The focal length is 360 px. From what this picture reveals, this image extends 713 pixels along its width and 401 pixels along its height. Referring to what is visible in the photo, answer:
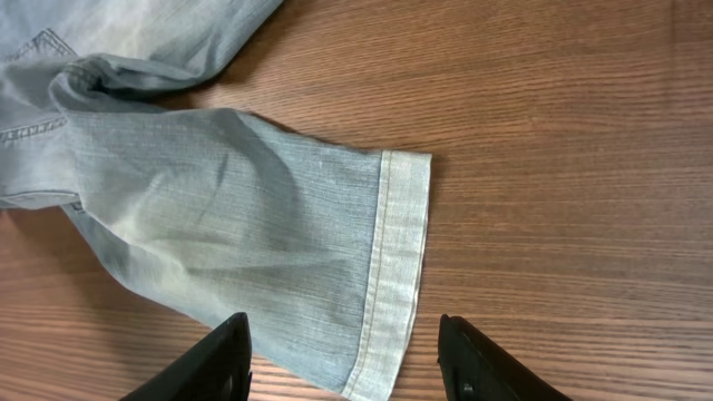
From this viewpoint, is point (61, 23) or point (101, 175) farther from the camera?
point (61, 23)

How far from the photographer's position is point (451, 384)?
3.43 inches

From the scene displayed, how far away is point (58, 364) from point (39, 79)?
29.3 centimetres

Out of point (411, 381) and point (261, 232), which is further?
point (261, 232)

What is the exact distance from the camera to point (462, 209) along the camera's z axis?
24.9cm

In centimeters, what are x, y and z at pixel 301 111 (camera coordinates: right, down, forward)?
(-4.0, -6.8, 28.0)

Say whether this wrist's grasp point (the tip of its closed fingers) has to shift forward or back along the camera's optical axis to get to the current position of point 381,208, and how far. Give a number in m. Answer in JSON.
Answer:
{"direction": "forward", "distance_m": 0.171}

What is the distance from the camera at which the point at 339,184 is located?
27.4 centimetres

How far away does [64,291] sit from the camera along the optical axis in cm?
37.1

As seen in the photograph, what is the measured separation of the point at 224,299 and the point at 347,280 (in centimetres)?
11.1

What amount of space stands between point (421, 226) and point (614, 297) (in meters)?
0.128

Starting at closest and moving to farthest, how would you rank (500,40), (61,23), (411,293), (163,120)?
(500,40) → (411,293) → (163,120) → (61,23)

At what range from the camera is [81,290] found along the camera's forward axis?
0.364 m

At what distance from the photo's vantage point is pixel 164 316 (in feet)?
1.097

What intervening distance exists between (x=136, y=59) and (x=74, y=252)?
0.682 ft

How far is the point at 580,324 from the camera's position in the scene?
0.233m

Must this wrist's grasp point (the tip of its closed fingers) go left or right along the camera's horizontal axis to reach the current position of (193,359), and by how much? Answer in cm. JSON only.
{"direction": "left", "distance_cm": 3.0}

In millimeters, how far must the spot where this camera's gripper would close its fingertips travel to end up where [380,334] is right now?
192

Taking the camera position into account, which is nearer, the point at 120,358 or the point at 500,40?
the point at 500,40

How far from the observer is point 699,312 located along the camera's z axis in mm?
214

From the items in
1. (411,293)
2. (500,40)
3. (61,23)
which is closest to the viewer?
(500,40)

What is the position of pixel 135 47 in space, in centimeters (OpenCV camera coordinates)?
(-19.6, -13.7, 32.2)

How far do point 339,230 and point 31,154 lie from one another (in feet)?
1.059

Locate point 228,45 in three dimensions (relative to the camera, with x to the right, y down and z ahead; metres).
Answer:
(-0.102, -0.126, 0.294)

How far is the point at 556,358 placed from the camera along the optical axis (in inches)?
9.38

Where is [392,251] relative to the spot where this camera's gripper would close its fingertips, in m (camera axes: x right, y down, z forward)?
(0.029, 0.003, 0.171)

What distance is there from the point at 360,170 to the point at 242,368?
19.6 centimetres
